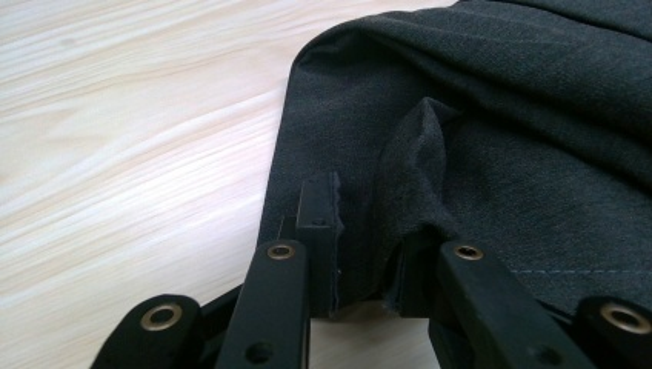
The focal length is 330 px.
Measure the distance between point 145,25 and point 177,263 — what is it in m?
0.131

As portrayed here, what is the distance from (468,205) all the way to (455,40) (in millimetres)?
61

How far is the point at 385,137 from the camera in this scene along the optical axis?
0.125 m

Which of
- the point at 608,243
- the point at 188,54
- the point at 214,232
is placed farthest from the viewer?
the point at 188,54

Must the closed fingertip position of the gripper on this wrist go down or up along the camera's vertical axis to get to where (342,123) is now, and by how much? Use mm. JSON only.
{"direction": "up", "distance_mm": 30}

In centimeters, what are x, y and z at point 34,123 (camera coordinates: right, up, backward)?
(-13.4, 2.8, -15.3)

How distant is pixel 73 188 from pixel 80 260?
1.29 inches

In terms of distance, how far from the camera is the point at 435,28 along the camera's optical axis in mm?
131

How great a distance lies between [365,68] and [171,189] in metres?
0.096

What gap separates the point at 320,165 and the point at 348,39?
0.200 ft

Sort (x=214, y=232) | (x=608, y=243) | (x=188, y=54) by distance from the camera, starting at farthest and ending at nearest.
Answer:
1. (x=188, y=54)
2. (x=214, y=232)
3. (x=608, y=243)

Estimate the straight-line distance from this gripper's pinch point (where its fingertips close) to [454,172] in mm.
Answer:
38

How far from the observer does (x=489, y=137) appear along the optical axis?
0.405 ft

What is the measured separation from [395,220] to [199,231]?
7.8cm

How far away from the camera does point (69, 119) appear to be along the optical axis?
0.500 ft

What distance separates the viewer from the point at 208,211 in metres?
0.129

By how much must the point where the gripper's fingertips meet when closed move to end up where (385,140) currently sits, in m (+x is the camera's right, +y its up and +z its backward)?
(0.012, 0.023, -0.011)

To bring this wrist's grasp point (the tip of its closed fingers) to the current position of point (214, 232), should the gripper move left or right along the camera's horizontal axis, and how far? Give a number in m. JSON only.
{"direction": "left", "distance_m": 0.052}

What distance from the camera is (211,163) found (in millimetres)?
138

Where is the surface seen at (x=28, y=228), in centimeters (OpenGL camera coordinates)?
(-11.7, -1.8, -13.1)

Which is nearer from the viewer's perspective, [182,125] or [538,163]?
[538,163]

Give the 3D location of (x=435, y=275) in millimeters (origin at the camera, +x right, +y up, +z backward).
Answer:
(25, -21, -75)

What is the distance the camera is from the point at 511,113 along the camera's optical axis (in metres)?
0.118

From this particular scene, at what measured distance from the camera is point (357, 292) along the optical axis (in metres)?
0.094

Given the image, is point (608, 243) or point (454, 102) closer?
point (608, 243)

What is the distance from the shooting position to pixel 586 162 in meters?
0.113

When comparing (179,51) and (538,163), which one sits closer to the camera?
(538,163)
